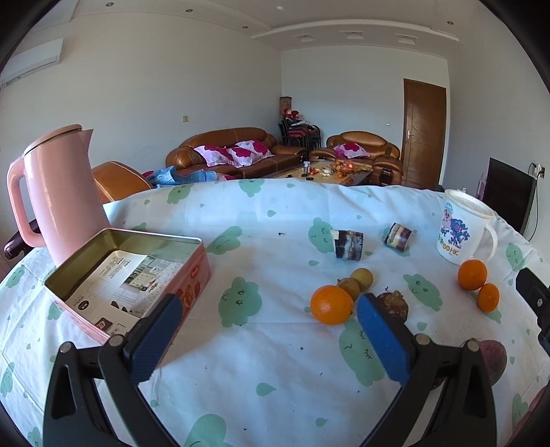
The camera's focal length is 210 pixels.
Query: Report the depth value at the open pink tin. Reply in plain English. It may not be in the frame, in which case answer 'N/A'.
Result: It's 9.7 inches away.
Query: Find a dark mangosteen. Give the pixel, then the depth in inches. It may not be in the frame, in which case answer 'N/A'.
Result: 394,304, 6.5 inches
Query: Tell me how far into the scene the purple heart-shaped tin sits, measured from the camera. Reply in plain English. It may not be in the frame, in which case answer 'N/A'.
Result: N/A
